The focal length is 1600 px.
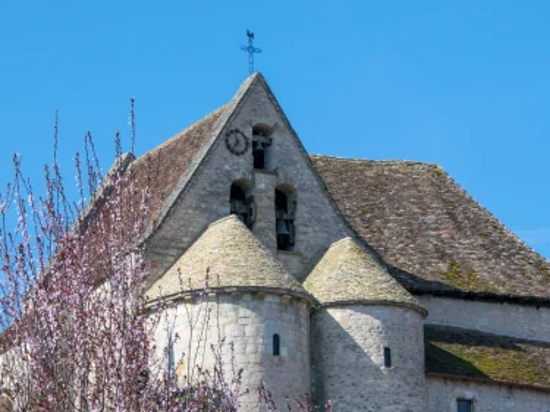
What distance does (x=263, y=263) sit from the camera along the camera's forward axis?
33.5 m

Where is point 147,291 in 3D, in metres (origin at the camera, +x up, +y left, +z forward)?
(-1.80, 2.70, 33.89)

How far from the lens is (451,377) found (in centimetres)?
3627

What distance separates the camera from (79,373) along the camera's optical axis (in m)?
21.2

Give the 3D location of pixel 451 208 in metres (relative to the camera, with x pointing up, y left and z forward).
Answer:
(-0.08, -4.69, 42.54)

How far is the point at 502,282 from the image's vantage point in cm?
3995

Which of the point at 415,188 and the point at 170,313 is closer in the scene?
the point at 170,313

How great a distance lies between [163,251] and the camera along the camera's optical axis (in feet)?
115

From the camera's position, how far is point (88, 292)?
21.9 m

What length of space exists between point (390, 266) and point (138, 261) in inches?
631

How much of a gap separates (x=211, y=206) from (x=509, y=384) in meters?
8.08

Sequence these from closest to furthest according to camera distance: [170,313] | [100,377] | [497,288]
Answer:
[100,377]
[170,313]
[497,288]

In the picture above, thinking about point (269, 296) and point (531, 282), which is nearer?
point (269, 296)

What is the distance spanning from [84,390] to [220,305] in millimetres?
11983

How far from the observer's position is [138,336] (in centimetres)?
2145

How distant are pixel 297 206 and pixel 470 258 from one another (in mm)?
5898

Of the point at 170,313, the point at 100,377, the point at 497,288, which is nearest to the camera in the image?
the point at 100,377

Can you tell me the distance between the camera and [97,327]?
70.2 ft

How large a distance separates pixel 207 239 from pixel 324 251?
343 cm

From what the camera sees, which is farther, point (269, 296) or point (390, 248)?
point (390, 248)

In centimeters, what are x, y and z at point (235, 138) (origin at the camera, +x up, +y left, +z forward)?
(154, 91, 3659)

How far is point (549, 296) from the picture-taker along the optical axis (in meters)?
39.8

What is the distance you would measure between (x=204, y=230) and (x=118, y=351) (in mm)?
14397
